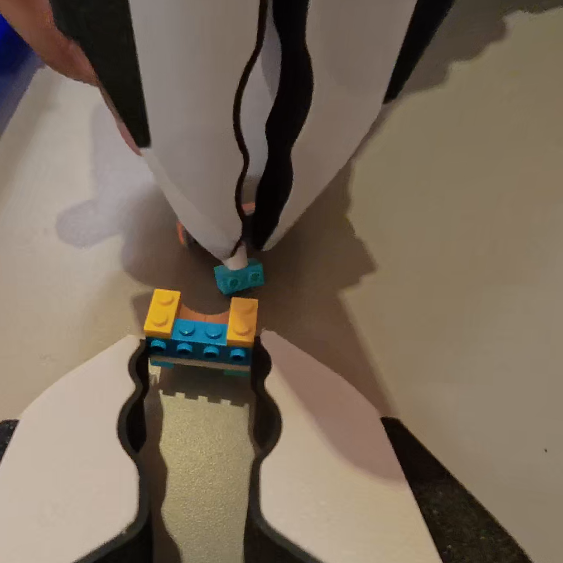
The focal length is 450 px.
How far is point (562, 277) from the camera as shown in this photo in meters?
0.20

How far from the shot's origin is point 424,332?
18.1 cm

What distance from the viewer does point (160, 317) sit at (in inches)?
4.99

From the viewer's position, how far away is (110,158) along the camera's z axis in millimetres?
199

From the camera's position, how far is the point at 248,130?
219mm

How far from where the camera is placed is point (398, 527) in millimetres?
69

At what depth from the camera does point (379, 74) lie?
129 millimetres

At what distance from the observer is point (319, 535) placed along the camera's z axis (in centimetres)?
6.5

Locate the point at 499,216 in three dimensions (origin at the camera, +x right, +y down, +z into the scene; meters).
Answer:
(0.087, -0.023, 0.216)

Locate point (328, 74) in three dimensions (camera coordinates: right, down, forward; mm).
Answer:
(9, -47, 123)

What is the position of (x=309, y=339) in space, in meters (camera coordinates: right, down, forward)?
(0.009, 0.023, 0.171)

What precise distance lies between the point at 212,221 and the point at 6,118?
0.13 metres

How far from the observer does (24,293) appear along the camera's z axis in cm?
15.9
